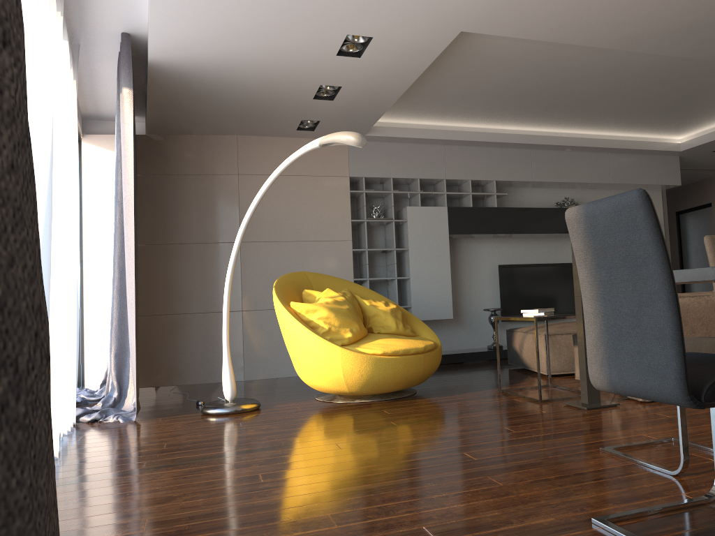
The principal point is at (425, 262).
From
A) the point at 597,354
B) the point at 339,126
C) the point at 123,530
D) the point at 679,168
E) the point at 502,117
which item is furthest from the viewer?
the point at 679,168

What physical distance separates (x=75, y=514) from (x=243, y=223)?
240 cm

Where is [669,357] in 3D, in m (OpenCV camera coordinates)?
(0.62, 0.24, 1.56)

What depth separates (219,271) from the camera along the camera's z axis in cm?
616

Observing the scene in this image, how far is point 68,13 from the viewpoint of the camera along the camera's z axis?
13.2 ft

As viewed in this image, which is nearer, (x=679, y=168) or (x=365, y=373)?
(x=365, y=373)

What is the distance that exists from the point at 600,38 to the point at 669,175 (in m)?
4.37

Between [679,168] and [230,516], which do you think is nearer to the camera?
[230,516]

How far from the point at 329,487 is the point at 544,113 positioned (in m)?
5.26

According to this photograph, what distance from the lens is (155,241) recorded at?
239 inches

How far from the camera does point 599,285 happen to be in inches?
70.7

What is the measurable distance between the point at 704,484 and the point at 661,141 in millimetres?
6682

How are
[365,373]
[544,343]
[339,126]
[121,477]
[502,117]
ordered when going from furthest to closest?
[502,117]
[339,126]
[544,343]
[365,373]
[121,477]

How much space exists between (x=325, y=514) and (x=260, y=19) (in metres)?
3.01

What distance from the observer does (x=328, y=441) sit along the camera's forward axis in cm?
319

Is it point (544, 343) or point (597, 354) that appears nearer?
point (597, 354)

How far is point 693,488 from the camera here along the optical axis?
7.06 ft

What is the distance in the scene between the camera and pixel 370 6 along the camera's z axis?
3.72 metres

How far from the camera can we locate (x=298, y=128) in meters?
6.25

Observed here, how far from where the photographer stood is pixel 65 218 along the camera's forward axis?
3.64 metres

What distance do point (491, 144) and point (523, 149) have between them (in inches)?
19.1

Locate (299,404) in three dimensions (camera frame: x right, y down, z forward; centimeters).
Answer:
(-92, 104, 447)

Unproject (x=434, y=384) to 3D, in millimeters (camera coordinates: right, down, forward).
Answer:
(80, 1038, 5209)
